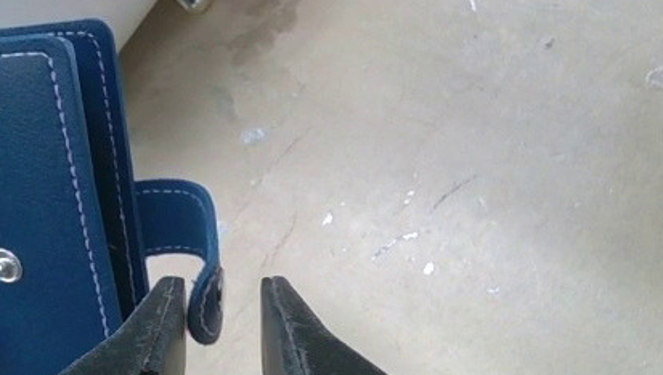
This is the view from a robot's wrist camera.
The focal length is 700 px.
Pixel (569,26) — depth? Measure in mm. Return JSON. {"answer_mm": 397}
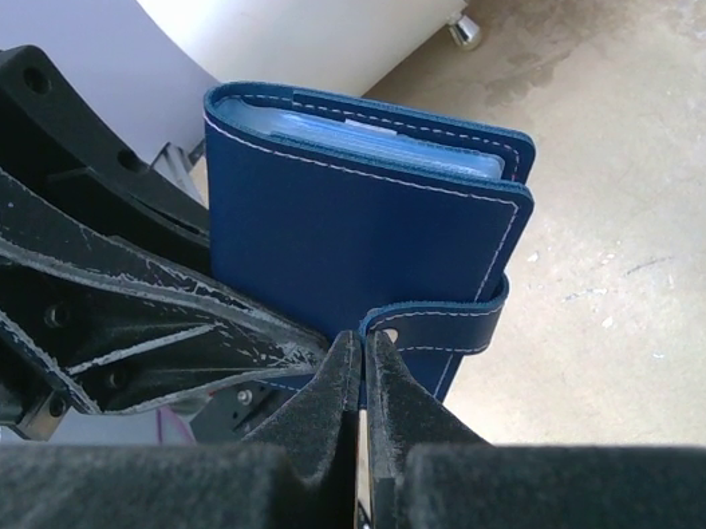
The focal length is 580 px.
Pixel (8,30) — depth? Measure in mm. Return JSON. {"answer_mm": 597}
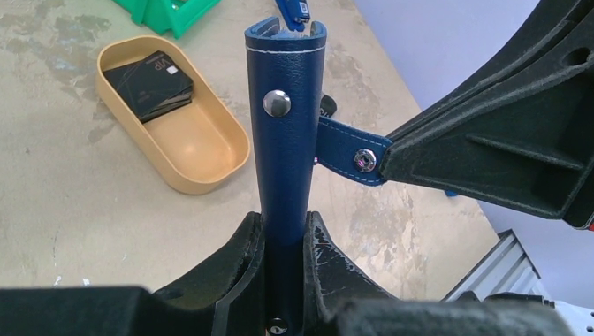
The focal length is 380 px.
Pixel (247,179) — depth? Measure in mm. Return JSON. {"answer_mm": 475}
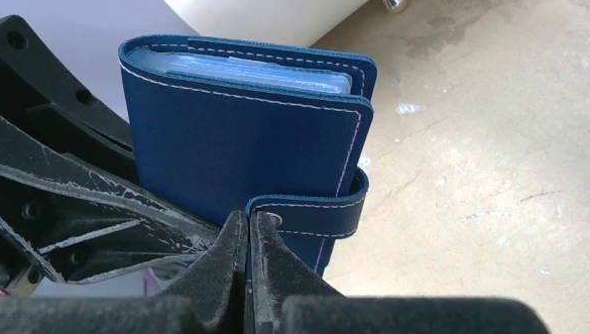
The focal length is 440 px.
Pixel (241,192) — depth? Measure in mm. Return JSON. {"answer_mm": 146}
